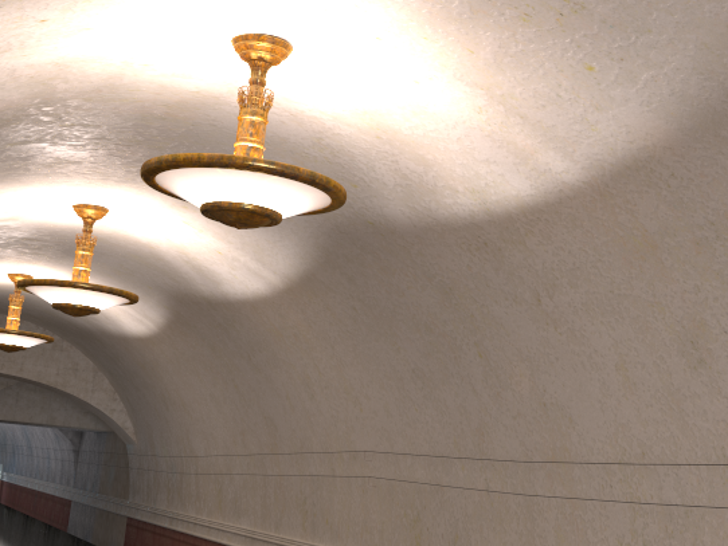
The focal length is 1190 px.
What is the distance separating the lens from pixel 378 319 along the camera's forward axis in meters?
9.51

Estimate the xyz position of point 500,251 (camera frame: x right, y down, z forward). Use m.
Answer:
(0.84, -0.13, 7.31)

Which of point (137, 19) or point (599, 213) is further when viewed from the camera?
point (599, 213)

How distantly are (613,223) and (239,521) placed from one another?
9.49 m

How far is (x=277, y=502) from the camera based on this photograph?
1339cm

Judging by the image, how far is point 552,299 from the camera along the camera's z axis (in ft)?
23.6

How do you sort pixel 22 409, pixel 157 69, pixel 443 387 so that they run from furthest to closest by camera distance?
pixel 22 409 → pixel 443 387 → pixel 157 69

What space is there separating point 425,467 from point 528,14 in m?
5.45

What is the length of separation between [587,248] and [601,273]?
0.17 m

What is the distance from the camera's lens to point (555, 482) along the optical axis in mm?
7946

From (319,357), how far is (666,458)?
485 centimetres

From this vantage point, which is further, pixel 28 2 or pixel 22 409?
pixel 22 409

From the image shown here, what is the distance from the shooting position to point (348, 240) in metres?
8.77

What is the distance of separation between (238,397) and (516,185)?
314 inches

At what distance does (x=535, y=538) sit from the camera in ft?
27.0

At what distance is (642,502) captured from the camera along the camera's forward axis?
23.1 feet

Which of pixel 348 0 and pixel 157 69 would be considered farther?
pixel 157 69

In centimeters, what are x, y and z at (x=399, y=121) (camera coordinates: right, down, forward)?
(20, -85, 664)

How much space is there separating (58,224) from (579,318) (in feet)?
19.7

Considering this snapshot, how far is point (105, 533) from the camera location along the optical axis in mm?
22029

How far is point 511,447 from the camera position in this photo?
27.6 ft

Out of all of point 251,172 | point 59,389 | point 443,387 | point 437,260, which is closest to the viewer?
point 251,172

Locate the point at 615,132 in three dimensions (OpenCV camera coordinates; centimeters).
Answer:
(120, -67, 560)
